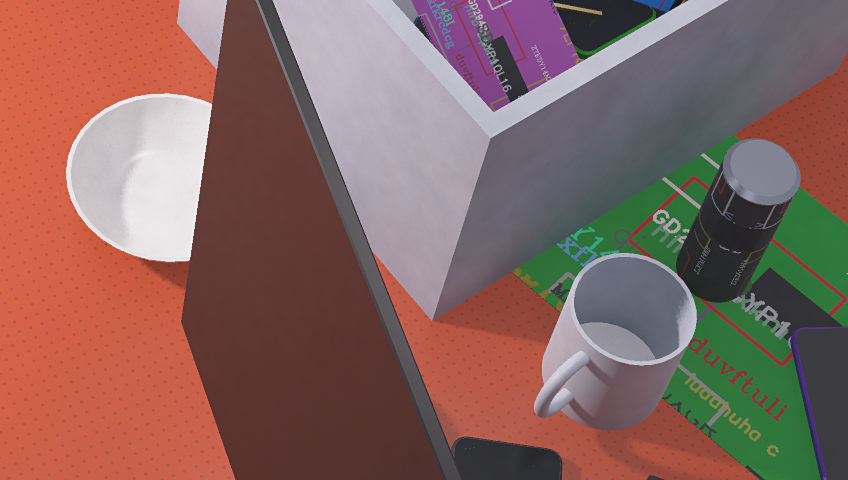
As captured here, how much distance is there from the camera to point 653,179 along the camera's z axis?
1682 mm

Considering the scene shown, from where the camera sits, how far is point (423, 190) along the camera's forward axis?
1518mm

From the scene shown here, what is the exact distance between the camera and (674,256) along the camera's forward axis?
165.9cm

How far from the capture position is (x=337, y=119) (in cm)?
156.8

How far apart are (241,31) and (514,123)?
1.026ft

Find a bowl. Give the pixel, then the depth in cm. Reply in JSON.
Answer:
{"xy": [142, 174], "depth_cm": 162.0}

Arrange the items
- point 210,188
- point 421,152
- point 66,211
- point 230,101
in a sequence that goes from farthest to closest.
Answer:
point 66,211 → point 421,152 → point 210,188 → point 230,101

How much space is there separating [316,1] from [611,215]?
29.1 cm

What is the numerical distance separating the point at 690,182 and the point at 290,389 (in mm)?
568

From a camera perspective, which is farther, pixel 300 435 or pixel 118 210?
pixel 118 210

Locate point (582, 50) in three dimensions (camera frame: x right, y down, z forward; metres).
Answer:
(0.114, -0.137, 1.688)

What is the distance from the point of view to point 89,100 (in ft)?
5.42

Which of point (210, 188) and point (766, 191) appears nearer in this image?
point (210, 188)

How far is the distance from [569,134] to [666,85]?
9.1 centimetres

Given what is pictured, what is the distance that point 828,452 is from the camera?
1583 mm

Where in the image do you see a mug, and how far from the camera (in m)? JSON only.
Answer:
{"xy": [624, 325], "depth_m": 1.612}

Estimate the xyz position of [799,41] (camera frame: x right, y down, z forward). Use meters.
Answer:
(0.267, -0.141, 1.663)

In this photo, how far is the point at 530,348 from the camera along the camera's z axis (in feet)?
5.25

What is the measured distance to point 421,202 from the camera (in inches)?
60.16
